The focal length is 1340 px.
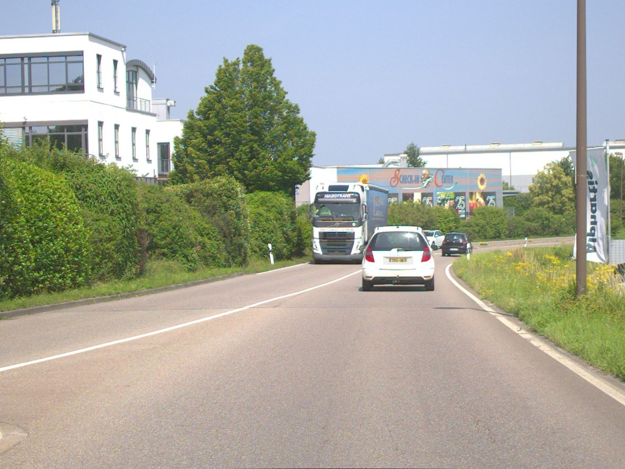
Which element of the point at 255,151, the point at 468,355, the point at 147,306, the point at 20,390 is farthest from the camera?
the point at 255,151

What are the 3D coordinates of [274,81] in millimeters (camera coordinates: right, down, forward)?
(-1958, -7800, 68969)

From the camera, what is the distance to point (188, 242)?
43.0 m

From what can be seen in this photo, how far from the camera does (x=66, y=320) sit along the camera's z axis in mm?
23269

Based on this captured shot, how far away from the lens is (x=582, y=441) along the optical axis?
30.5 feet

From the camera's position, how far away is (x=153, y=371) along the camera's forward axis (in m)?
13.9

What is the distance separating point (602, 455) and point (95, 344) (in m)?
9.99

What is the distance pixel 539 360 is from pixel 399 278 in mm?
16590

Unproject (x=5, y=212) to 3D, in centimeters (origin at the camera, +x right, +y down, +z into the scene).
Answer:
(-579, -41, 2535)

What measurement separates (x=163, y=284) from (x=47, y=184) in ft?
18.3

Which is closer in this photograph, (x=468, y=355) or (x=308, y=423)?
(x=308, y=423)

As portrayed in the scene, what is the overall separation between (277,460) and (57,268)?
70.7ft

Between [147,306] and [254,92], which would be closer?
[147,306]

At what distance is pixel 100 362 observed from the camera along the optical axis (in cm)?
1470

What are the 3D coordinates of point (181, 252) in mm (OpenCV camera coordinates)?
(-4191, 563, 42985)

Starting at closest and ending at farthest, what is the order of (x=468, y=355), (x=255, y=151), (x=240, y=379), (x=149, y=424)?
(x=149, y=424) → (x=240, y=379) → (x=468, y=355) → (x=255, y=151)

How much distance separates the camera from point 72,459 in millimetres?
8426

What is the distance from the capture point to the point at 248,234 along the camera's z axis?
5046cm

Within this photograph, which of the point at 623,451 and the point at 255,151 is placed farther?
the point at 255,151

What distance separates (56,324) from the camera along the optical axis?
2200 centimetres

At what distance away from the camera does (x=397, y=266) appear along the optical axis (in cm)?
3139

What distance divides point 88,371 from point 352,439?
206 inches

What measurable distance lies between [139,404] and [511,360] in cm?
535
